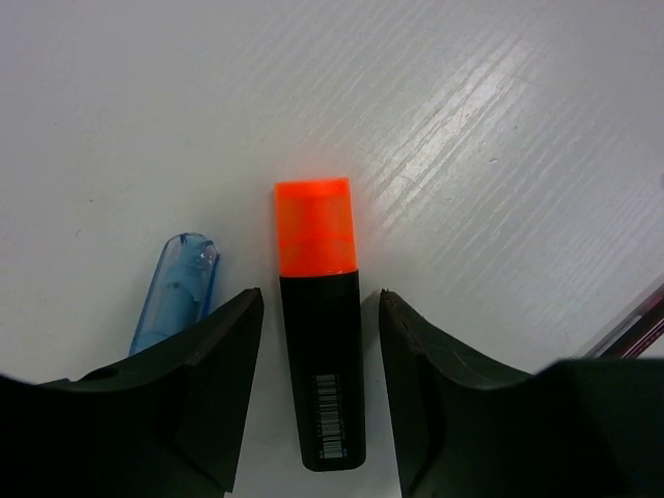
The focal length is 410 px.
Operator: How far off is pixel <523, 273> from pixel <403, 293>? (Unit: m) Answer in JSON.
Robot: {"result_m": 0.044}
Operator: Report the depth value at pixel <85, 206>. (Unit: m) Answer in JSON.
Robot: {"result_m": 0.145}
Operator: Give me the depth of pixel <332, 106>. (Unit: m) Answer in JSON.
Robot: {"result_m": 0.142}
Operator: What's the straight distance from pixel <528, 59> over to pixel <332, 106>? (Unit: m) Answer in JSON.
Robot: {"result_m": 0.071}
Operator: Give me the direct distance from pixel <85, 206> to pixel <240, 359>. (Unit: m) Answer in JSON.
Robot: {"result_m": 0.083}
